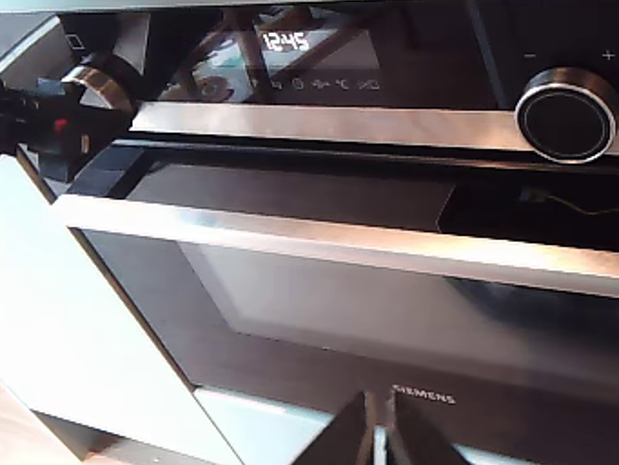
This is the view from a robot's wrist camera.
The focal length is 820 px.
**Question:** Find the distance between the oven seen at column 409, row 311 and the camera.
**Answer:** 0.54 m

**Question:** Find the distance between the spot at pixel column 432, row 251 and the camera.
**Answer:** 0.45 m

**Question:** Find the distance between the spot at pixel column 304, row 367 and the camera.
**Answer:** 0.69 m

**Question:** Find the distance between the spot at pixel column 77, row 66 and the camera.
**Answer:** 0.50 m

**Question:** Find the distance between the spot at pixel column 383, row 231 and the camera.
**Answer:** 0.47 m

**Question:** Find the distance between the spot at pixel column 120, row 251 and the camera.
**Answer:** 0.69 m

